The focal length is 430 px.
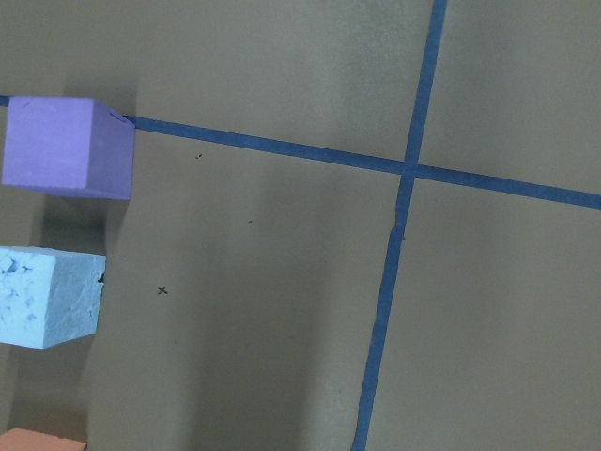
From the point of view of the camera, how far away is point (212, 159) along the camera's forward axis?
33.4cm

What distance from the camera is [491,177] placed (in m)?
0.316

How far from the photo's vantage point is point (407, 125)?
0.324 meters

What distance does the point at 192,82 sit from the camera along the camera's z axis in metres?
0.339

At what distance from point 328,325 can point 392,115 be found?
0.164 meters

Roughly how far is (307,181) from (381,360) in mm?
142

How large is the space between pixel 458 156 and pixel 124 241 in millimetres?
261

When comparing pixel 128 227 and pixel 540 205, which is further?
pixel 128 227

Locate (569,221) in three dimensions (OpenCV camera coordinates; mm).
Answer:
(192, -2, 310)

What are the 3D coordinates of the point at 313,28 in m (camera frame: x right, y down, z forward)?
(0.009, -0.150, 0.334)

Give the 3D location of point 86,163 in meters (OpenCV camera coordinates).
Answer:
(-0.138, -0.039, 0.279)

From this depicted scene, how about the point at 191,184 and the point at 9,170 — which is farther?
the point at 191,184

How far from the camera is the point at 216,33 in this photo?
0.340m

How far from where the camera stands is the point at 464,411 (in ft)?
1.009

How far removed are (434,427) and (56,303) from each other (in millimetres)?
272

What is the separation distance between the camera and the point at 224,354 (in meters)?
0.324

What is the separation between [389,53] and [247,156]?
0.435 ft

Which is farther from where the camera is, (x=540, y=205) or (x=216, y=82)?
(x=216, y=82)

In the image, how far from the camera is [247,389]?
32.0 cm

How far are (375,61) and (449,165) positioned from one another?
96 millimetres

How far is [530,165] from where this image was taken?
315 mm
